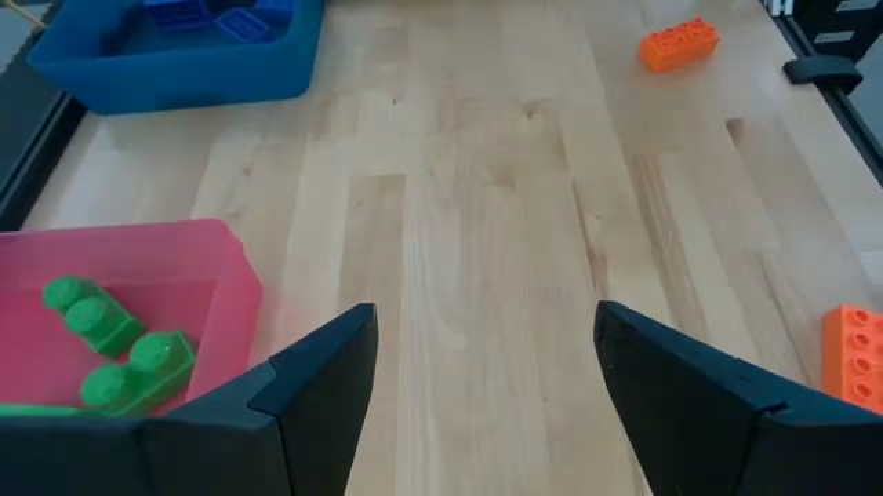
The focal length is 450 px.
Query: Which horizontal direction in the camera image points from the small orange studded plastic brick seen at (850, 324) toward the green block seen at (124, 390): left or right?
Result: left
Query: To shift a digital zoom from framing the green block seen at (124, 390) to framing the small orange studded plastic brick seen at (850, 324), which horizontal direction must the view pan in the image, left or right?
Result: right
